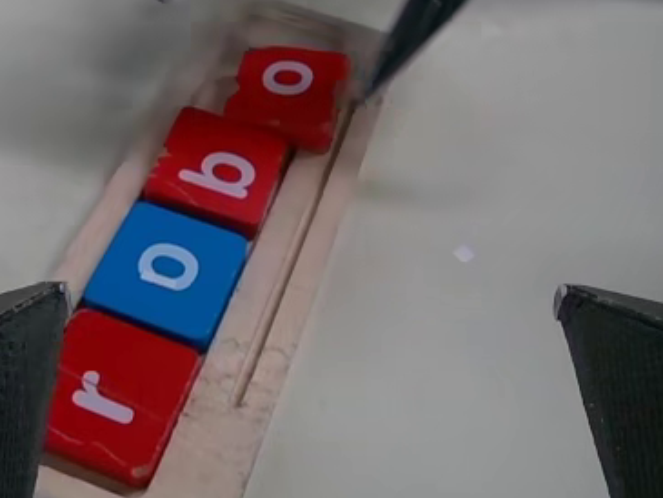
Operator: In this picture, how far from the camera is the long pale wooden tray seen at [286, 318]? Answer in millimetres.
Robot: 173 mm, roughly.
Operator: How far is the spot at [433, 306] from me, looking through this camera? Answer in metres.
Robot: Roughly 0.186 m.
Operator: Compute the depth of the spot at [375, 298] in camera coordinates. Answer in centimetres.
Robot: The camera is 18.4 cm from the spot at [375, 298].
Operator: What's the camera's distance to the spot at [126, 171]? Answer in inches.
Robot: Roughly 7.4 in.
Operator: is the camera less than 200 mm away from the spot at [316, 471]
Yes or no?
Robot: Yes
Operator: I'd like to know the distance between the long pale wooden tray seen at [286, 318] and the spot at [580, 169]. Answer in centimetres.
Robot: Estimated: 10.5 cm.
